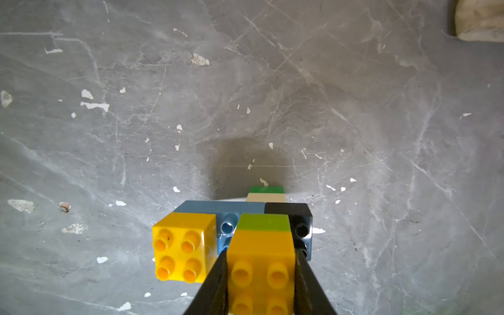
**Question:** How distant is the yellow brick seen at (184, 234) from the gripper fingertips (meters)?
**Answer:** 0.043 meters

